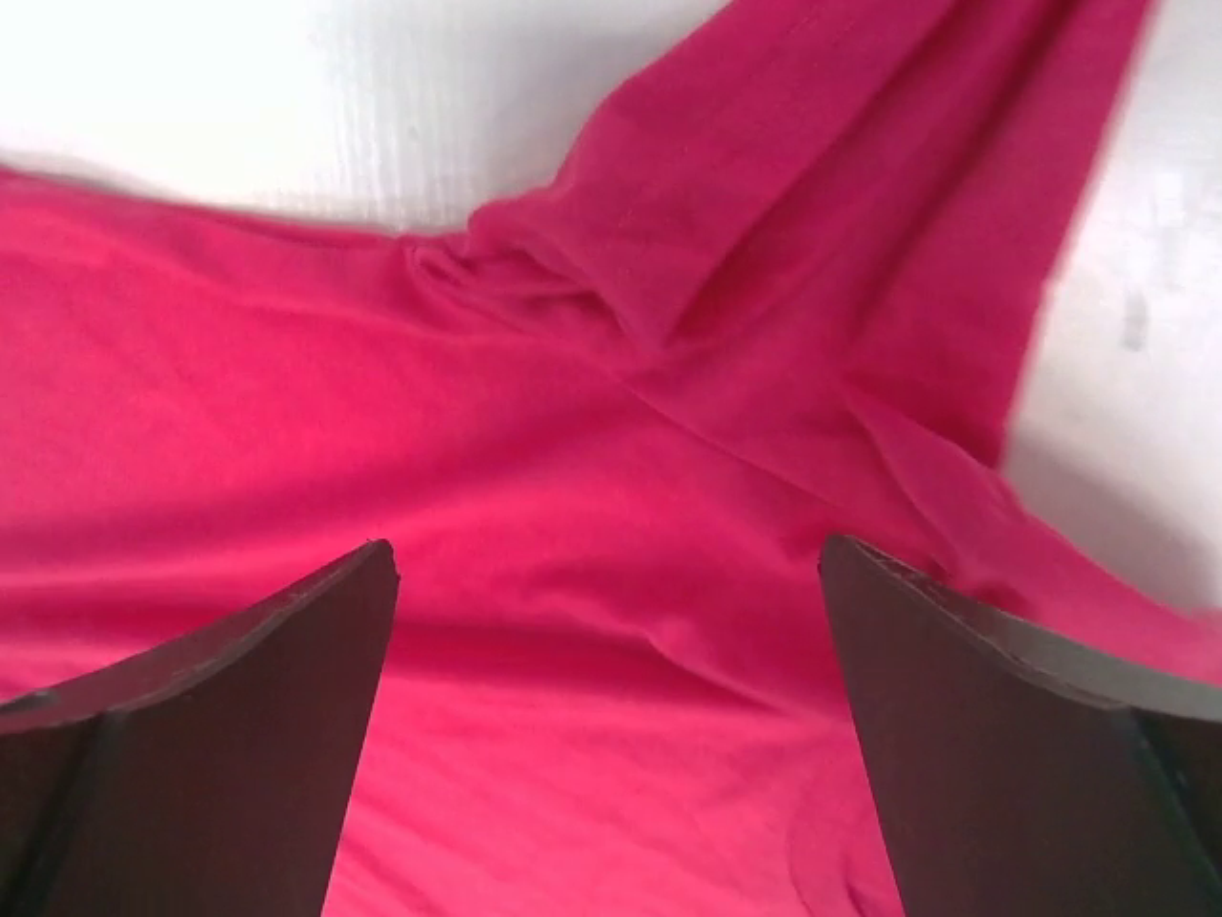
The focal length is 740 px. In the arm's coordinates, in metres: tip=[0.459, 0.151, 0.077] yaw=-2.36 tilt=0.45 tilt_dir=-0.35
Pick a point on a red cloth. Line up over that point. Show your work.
Red cloth: pixel (608, 405)
Spot straight below the gripper: (657, 420)
Gap right in the picture ~ -0.014 m
Gap up in the picture ~ 0.003 m
Picture right, in the arm's axes = (cos(yaw), sin(yaw)) = (cos(-2.36), sin(-2.36)) = (-0.710, -0.704)
Picture up, in the arm's axes = (-sin(yaw), cos(yaw)) = (0.704, -0.710)
Move = gap right * picture right + gap up * picture up = -0.014 * (-0.710, -0.704) + 0.003 * (0.704, -0.710) = (0.012, 0.008) m
Goal = tip + move = (0.459, 0.151) + (0.012, 0.008) = (0.471, 0.159) m
Distance to move = sqrt(0.012**2 + 0.008**2) = 0.014 m
Already lined up (within 0.02 m)? 0.014 < 0.02, so yes
